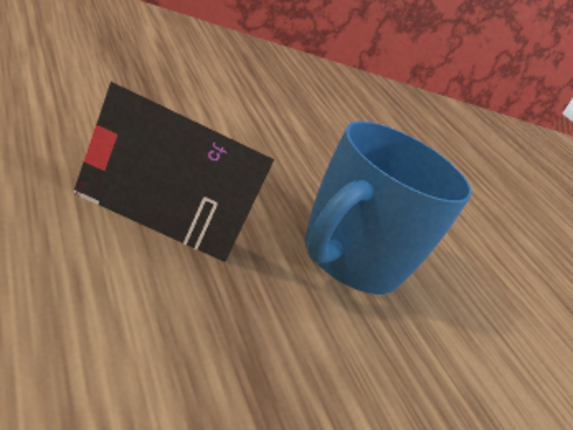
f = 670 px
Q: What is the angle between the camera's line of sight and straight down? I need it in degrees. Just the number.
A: 62
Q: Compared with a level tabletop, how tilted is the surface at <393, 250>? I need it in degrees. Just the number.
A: 84
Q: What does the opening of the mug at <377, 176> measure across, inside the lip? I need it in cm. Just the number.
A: 7.2
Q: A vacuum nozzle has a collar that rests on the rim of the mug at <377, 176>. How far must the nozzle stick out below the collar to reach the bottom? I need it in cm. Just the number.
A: 6.4
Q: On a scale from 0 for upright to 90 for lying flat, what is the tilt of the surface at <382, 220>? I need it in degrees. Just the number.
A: 3
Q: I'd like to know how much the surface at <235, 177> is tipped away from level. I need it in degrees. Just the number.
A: 90
